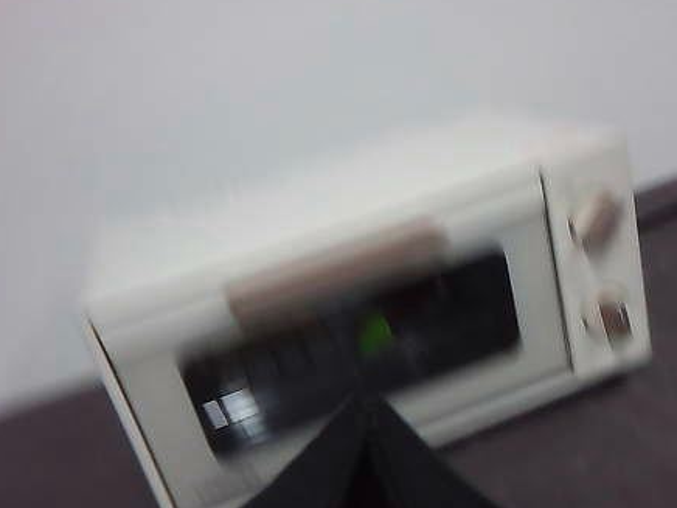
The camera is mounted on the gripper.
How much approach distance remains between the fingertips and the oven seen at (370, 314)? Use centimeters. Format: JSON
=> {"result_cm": 32}
